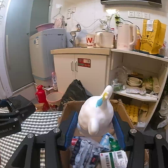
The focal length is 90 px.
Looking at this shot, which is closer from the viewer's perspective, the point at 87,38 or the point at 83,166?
the point at 83,166

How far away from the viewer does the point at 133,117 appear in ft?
2.610

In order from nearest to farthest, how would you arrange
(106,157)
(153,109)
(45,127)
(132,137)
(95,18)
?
1. (132,137)
2. (106,157)
3. (45,127)
4. (153,109)
5. (95,18)

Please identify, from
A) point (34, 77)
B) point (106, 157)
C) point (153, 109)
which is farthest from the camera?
point (34, 77)

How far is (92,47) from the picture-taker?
78.5 cm

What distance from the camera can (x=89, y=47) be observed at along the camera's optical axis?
0.787 m

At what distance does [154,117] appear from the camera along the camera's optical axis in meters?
0.780

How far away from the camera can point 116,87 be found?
2.419 ft

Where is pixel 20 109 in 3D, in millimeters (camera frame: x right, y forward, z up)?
(-112, 126, -42)

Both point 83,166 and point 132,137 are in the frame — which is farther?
point 83,166

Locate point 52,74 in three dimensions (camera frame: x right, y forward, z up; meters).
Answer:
(-0.399, 1.115, 0.118)

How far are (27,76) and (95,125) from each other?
1611mm

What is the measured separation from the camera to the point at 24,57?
1.207 metres

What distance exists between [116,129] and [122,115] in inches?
10.34

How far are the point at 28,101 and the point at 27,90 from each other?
4.931 ft

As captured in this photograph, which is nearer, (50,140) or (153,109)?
(50,140)

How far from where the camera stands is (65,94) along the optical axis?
947mm

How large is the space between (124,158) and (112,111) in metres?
0.200

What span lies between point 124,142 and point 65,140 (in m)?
0.053

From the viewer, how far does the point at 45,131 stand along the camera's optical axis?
33.4 centimetres

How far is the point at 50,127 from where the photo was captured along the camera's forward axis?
1.157ft

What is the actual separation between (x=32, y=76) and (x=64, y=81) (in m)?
0.772

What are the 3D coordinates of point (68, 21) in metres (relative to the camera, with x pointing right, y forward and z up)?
(-0.285, 1.226, 1.024)
